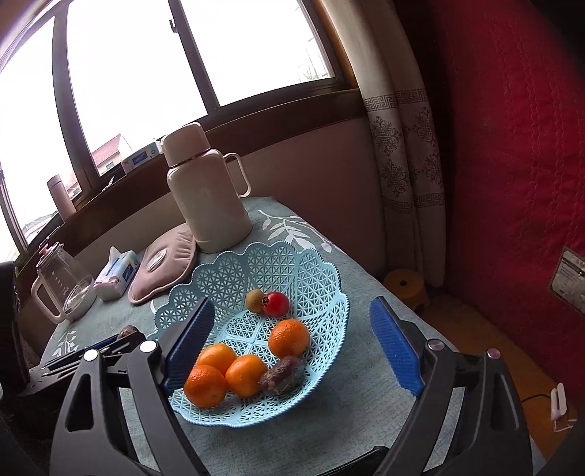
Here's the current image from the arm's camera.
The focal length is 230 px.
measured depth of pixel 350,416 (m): 0.13
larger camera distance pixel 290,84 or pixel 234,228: pixel 290,84
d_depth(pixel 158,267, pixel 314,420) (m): 0.24
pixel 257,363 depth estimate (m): 0.17
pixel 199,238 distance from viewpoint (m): 0.42
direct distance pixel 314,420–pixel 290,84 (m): 0.94
